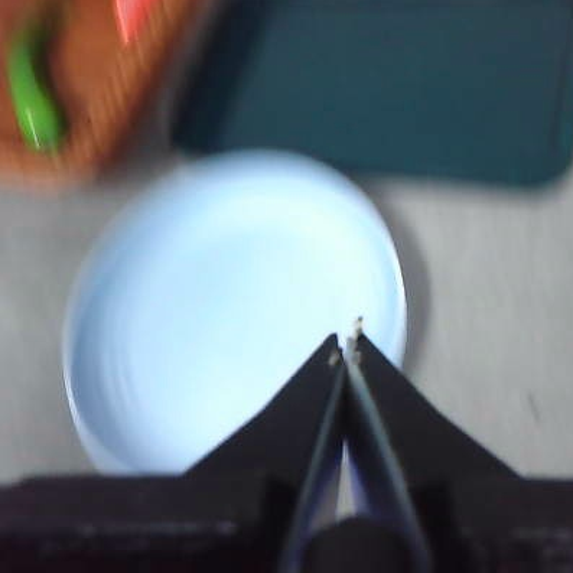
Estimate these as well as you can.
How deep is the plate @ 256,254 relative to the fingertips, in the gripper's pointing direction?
10.3in
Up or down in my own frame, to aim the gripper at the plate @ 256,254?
Down
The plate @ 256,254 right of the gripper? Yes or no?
No
